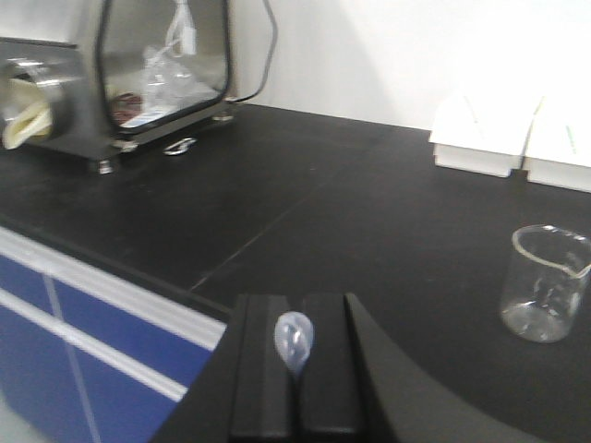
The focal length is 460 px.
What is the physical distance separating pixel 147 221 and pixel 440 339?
458 mm

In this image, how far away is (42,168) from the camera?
893 mm

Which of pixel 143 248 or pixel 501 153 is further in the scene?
pixel 501 153

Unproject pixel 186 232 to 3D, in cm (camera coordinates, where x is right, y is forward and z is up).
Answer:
(-16.2, 67.4, -3.5)

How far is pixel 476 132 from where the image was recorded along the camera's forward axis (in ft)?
2.934

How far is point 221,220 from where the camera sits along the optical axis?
703 mm

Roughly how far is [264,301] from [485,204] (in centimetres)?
70.1

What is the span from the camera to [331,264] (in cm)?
59.7

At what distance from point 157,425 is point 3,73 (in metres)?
0.662

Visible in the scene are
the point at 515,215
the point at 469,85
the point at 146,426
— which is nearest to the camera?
the point at 515,215

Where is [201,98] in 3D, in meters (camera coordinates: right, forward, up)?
(-0.222, 1.066, 0.258)

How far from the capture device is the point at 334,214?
0.718 metres

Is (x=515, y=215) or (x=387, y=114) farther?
(x=387, y=114)

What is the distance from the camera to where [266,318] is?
0.107m

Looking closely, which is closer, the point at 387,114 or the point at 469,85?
the point at 469,85

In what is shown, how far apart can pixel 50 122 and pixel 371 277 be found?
0.627 meters

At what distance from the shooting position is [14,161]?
92.4 cm

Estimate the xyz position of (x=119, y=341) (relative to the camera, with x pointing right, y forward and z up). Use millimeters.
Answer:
(-277, 718, -209)

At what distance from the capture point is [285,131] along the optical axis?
1.078 m

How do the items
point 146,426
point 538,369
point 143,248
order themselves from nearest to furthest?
point 538,369
point 143,248
point 146,426

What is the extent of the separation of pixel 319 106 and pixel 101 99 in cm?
57.4

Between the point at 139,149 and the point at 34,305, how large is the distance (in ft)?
1.149

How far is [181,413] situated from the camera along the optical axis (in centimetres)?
7.5
